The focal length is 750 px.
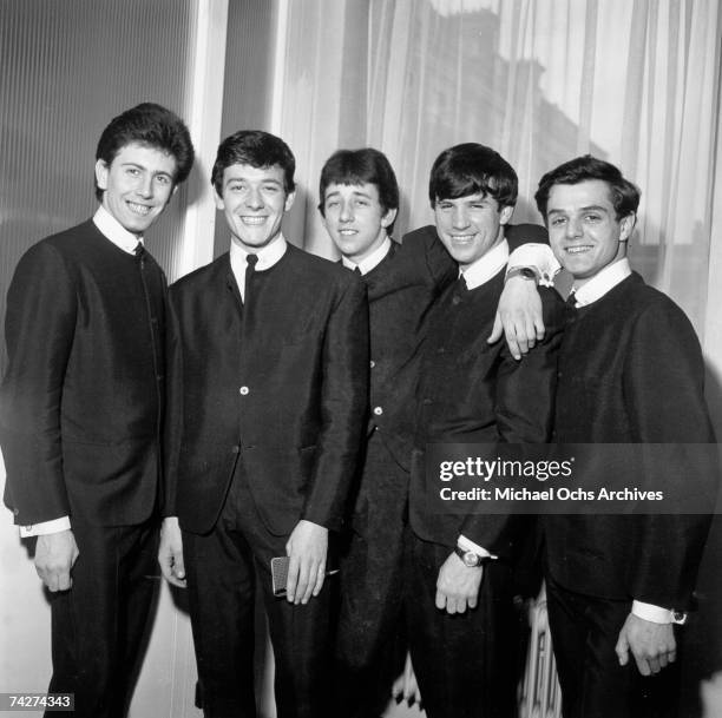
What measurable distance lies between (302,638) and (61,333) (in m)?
0.85

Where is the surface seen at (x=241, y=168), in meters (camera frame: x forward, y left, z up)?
(1.81, 0.29, 0.46)

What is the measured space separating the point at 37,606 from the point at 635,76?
228 centimetres

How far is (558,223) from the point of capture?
172 centimetres

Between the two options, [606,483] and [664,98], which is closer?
[606,483]

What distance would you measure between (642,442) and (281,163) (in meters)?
1.05

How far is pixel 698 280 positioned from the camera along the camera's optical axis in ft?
7.32

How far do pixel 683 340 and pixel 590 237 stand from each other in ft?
1.05

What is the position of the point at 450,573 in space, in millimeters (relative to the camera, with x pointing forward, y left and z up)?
(1662, -198, -477)

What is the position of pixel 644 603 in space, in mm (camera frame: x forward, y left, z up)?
(1461, -555, -477)

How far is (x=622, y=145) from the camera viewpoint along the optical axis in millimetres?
2264

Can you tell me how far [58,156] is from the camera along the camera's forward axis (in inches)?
79.7

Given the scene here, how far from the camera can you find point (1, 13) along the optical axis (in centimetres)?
187

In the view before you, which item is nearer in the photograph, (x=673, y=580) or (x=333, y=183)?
(x=673, y=580)

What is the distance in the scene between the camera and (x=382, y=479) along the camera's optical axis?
1.89m

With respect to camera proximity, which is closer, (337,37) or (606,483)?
(606,483)

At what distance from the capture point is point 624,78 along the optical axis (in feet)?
7.50

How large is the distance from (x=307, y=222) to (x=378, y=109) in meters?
0.46

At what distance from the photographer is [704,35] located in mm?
2227

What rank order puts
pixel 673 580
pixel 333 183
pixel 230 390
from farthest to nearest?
pixel 333 183
pixel 230 390
pixel 673 580

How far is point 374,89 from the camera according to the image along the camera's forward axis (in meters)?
2.60

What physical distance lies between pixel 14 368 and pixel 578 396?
1181 millimetres

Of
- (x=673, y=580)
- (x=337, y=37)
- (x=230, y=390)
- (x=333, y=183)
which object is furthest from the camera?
(x=337, y=37)
